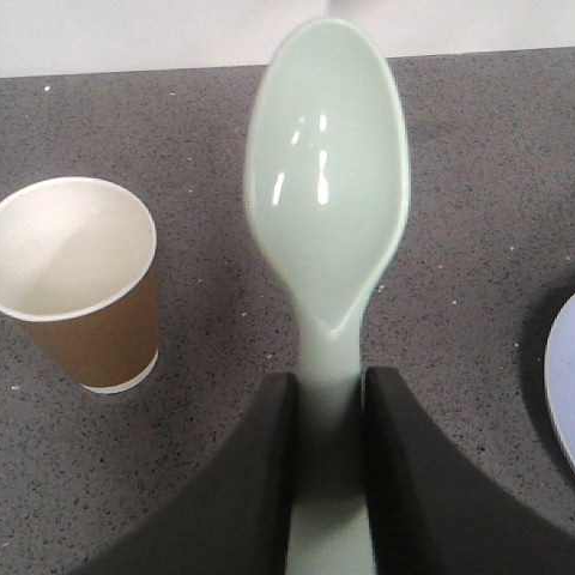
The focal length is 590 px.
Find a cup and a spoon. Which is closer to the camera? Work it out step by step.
Cup: at (71, 282), depth ≈ 35.0 cm
Spoon: at (327, 204), depth ≈ 12.1 cm
Compare the depths: 12.1 < 35.0
Closer to the camera: spoon
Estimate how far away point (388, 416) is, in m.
0.10
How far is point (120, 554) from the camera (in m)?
0.06
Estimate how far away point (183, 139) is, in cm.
52.4
